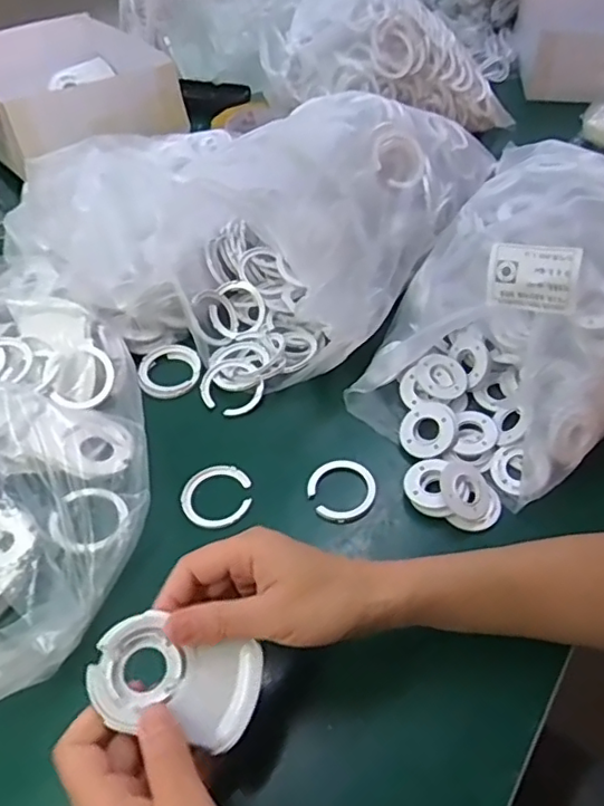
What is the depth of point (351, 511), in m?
0.478
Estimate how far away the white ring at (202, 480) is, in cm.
47.5
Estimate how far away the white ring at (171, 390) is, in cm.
56.0
